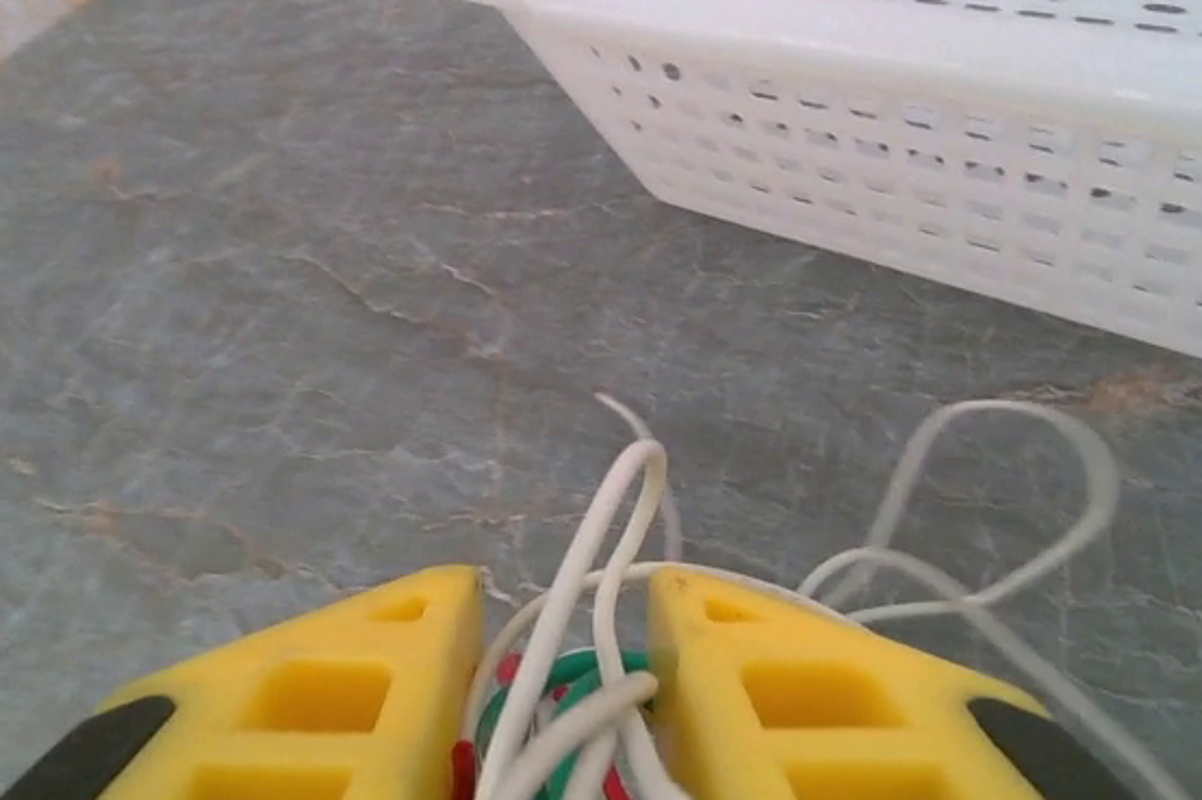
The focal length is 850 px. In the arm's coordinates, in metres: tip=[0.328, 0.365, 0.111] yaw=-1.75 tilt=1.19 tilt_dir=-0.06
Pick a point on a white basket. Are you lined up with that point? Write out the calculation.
White basket: at (914, 24)
Spot straight below the gripper: (708, 783)
Error right in the image ≈ 0.055 m
Error up in the image ≈ 0.072 m
Image right, in the arm's axes = (cos(yaw), sin(yaw)) = (cos(-1.75), sin(-1.75)) = (-0.178, -0.984)
Image up, in the arm's axes = (-sin(yaw), cos(yaw)) = (0.984, -0.178)
Move = error right × image right + error up × image up = 0.055 × (-0.178, -0.984) + 0.072 × (0.984, -0.178) = (0.061, -0.067) m
New position = tip + move = (0.328, 0.365) + (0.061, -0.067) = (0.389, 0.298) m
Distance to move = √(0.061² + (-0.067)²) = 0.091 m
Lined up (within 0.02 m)? 0.091 ≥ 0.02, so no
